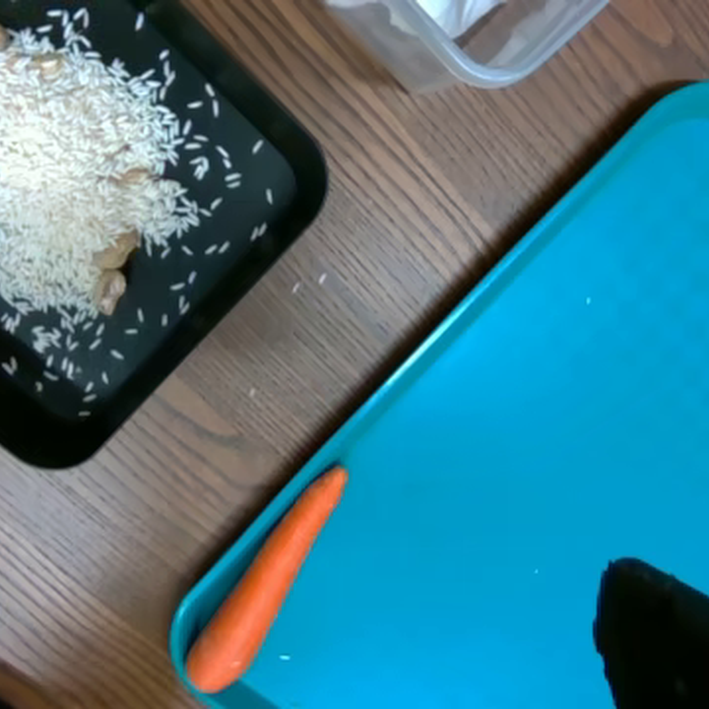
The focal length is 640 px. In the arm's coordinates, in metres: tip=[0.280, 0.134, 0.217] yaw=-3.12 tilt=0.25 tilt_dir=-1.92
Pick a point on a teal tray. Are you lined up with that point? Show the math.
Teal tray: at (654, 404)
Spot straight below the gripper: (250, 324)
Gap right in the picture: about 0.215 m
Gap up in the picture: about -0.045 m
Picture right, in the arm's axes = (cos(yaw), sin(yaw)) = (cos(-3.12), sin(-3.12)) = (-1.000, -0.022)
Picture up, in the arm's axes = (-sin(yaw), cos(yaw)) = (0.022, -1.000)
Move = gap right * picture right + gap up * picture up = 0.215 * (-1.000, -0.022) + (-0.045) * (0.022, -1.000) = (-0.216, 0.040) m
New position = tip + move = (0.280, 0.134) + (-0.216, 0.040) = (0.064, 0.174) m
Distance to move = sqrt((-0.216)^2 + 0.040^2) = 0.220 m
Lined up (within 0.02 m)? 0.220 >= 0.02, so no
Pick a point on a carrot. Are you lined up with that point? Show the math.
Carrot: at (229, 641)
Spot straight below the gripper: (250, 324)
Gap right in the picture: about -0.012 m
Gap up in the picture: about -0.157 m
Picture right, in the arm's axes = (cos(yaw), sin(yaw)) = (cos(-3.12), sin(-3.12)) = (-1.000, -0.022)
Picture up, in the arm's axes = (-sin(yaw), cos(yaw)) = (0.022, -1.000)
Move = gap right * picture right + gap up * picture up = -0.012 * (-1.000, -0.022) + (-0.157) * (0.022, -1.000) = (0.009, 0.157) m
New position = tip + move = (0.280, 0.134) + (0.009, 0.157) = (0.289, 0.291) m
Distance to move = sqrt(0.009^2 + 0.157^2) = 0.157 m
Lined up (within 0.02 m)? 0.157 >= 0.02, so no
